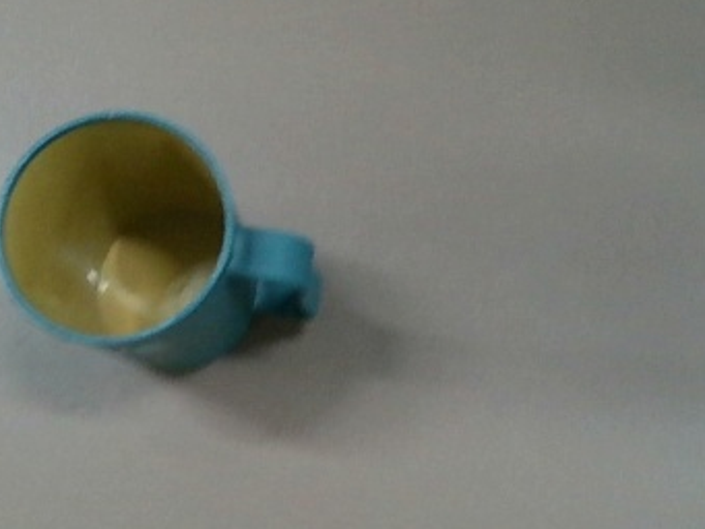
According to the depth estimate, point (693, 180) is 361 millimetres from the camera.
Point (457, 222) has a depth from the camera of 358 millimetres.
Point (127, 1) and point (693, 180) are 276 millimetres apart.
